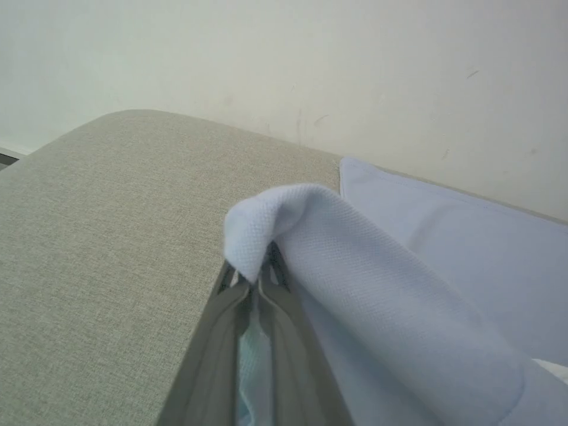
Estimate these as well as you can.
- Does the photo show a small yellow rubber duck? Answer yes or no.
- no
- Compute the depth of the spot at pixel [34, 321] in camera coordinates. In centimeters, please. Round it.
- 17cm
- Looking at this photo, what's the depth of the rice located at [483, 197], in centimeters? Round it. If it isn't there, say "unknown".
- unknown
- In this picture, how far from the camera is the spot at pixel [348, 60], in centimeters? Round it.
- 48cm
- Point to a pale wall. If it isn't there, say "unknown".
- [301, 59]
